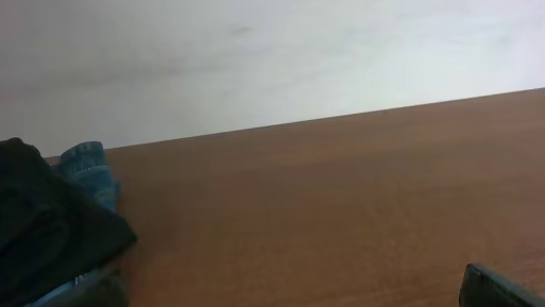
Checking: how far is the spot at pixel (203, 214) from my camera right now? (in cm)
42.0
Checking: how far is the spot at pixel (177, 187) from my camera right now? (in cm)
48.5
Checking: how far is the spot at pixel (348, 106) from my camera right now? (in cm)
61.9
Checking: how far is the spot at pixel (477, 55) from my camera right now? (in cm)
58.0
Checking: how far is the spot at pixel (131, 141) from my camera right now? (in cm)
64.1
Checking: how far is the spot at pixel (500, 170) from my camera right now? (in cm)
40.6
